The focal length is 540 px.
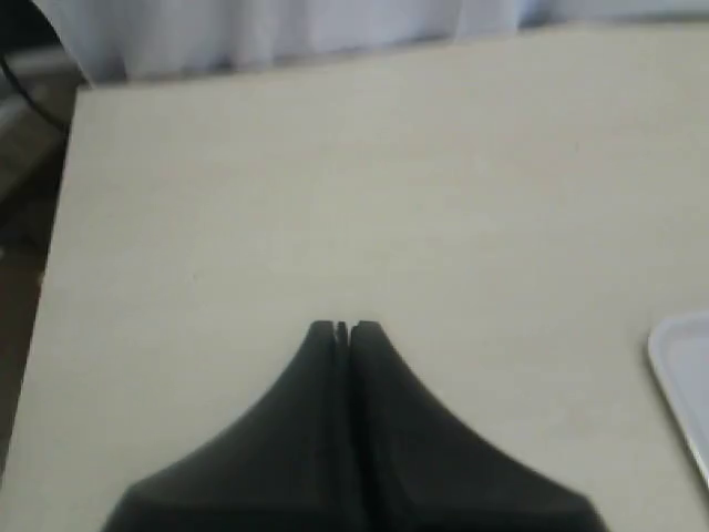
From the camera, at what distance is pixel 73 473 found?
1.248 feet

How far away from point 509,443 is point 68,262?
38.8 centimetres

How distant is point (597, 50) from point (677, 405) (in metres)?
0.374

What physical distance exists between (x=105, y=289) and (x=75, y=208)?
0.328 feet

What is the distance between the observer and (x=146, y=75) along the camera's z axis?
1.943 ft

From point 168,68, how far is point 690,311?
53.7 cm

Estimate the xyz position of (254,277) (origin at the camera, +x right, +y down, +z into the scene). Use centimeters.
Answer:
(-8.3, 3.1, 45.8)

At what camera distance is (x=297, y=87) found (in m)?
0.580

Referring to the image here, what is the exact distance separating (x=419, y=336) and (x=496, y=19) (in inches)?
14.12

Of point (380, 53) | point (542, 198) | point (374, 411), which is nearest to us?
point (374, 411)

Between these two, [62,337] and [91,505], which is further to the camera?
[62,337]

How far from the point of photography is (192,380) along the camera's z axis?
413 millimetres

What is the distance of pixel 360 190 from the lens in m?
0.501

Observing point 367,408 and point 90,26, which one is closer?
point 367,408

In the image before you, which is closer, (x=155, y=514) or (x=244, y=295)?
(x=155, y=514)

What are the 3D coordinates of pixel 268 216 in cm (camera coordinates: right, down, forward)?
(-7.6, -2.2, 49.1)

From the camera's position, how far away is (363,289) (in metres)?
0.445

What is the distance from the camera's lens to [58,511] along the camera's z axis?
14.45 inches

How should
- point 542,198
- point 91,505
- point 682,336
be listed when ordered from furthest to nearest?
1. point 542,198
2. point 682,336
3. point 91,505

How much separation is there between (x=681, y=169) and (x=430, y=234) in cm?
23.3

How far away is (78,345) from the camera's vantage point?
435 mm

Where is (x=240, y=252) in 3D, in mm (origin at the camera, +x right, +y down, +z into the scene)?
(-97, 9, 473)

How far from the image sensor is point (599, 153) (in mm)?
505
